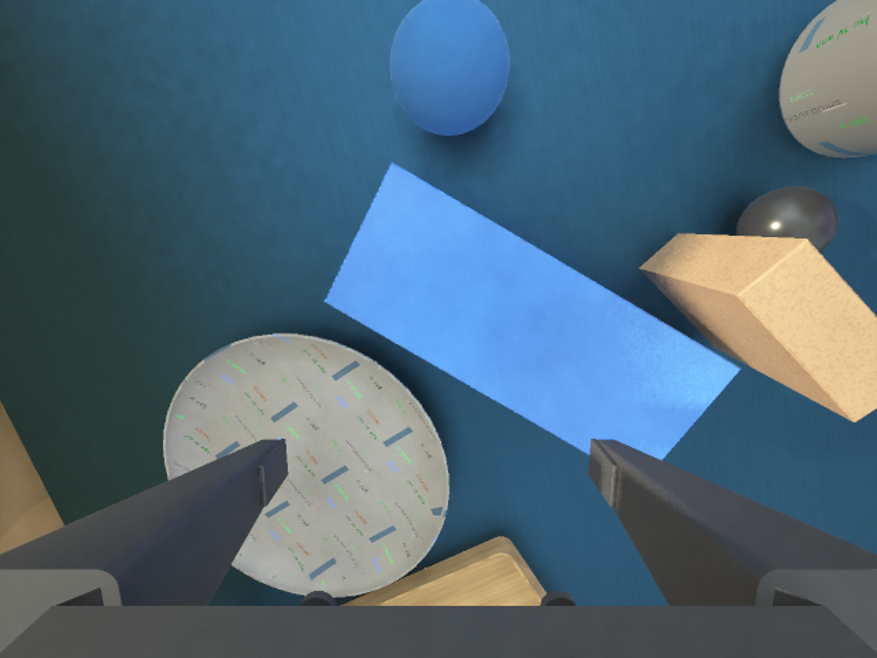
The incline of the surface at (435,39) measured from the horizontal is 9 degrees.
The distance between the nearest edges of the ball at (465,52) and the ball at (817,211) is 0.13 m.
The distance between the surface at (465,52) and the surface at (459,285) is 0.10 m.
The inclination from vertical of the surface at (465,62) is 67 degrees.
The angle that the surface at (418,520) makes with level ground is 22 degrees.
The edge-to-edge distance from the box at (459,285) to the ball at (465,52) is 0.02 m.
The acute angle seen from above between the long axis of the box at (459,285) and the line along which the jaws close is 29 degrees.
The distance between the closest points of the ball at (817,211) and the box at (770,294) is 0.01 m.
